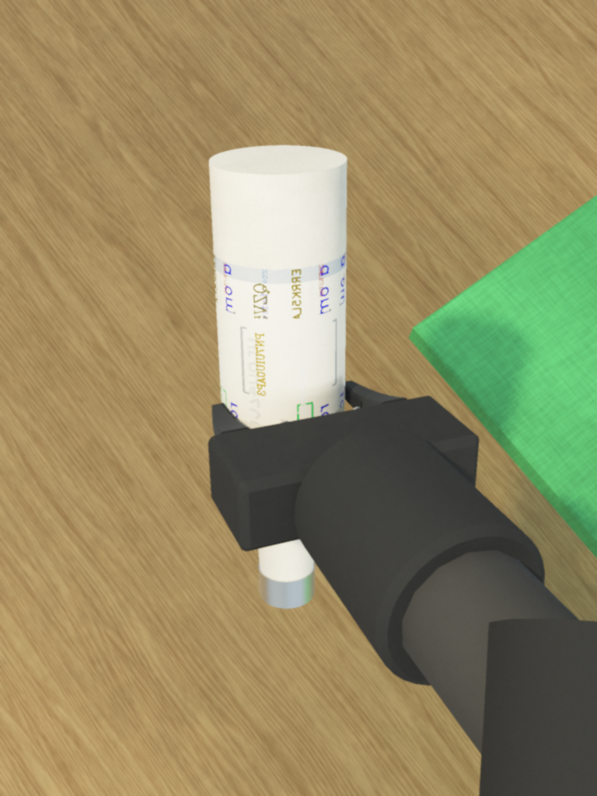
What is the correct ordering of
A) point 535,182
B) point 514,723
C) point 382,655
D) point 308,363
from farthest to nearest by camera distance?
point 535,182, point 308,363, point 382,655, point 514,723

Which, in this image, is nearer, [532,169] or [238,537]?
[238,537]

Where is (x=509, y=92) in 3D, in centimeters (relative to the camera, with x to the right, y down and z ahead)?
(44.8, -64.8, 203.6)

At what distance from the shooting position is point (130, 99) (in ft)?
6.52

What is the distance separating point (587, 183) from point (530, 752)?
6.197 feet

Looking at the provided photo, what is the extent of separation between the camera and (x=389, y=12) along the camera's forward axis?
208.8 cm

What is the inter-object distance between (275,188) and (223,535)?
1361 mm

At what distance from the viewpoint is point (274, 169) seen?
0.40 m

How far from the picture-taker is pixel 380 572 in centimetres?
31.1

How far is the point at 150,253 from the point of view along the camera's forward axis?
6.154ft

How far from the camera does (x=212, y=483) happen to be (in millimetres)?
404

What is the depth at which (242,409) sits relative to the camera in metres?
0.44

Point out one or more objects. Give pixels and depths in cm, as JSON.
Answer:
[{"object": "bottle", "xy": [281, 305], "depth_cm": 41.4}]

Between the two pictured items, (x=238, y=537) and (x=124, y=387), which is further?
(x=124, y=387)

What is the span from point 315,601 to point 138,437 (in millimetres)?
437

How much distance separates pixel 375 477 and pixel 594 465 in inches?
21.78

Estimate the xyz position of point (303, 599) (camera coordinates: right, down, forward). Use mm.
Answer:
(3, 106, 505)

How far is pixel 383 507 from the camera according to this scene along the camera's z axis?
32.7 cm
